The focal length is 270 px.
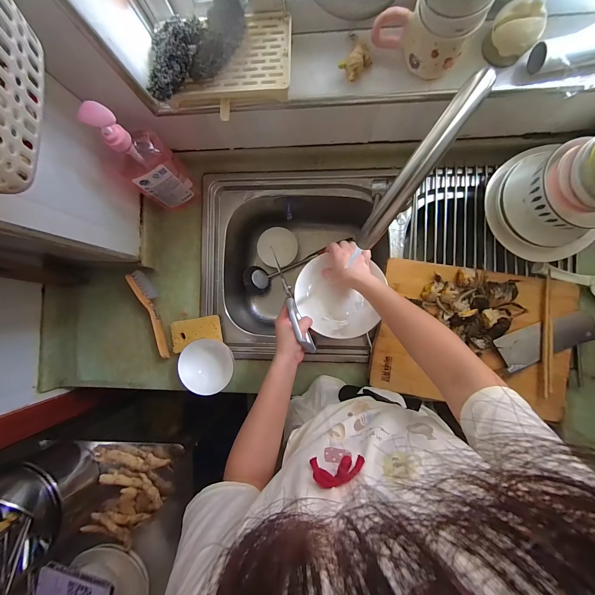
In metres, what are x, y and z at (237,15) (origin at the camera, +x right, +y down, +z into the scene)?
(-0.085, -0.400, 0.390)

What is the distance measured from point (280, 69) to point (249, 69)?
0.049 m

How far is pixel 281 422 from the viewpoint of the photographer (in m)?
0.469

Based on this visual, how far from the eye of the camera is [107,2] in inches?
14.42

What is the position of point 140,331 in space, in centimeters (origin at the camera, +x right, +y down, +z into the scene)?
(-38.5, 8.3, 67.4)

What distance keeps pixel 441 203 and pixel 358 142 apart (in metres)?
0.221

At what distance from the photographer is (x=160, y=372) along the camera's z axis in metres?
0.651

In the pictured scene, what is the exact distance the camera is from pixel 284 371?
18.53 inches

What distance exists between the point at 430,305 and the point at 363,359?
181 millimetres

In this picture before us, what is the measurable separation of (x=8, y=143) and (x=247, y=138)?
0.417 metres

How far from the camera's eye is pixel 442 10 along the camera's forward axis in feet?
1.142

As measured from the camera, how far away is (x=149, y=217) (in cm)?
62.4

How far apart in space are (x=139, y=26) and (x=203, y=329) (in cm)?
53.3

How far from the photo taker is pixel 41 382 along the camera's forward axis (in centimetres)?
63.4

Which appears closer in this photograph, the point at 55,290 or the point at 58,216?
the point at 58,216

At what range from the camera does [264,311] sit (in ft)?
2.747

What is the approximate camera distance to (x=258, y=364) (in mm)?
647

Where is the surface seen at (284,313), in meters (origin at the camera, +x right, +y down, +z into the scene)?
(-0.025, 0.030, 0.510)

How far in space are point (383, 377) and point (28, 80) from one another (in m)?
0.662

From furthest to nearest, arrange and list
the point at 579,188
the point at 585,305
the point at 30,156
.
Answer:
the point at 585,305, the point at 579,188, the point at 30,156

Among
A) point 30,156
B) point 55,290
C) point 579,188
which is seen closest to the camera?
point 30,156

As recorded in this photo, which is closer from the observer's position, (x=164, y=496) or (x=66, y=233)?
(x=66, y=233)

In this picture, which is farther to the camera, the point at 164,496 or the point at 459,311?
the point at 164,496
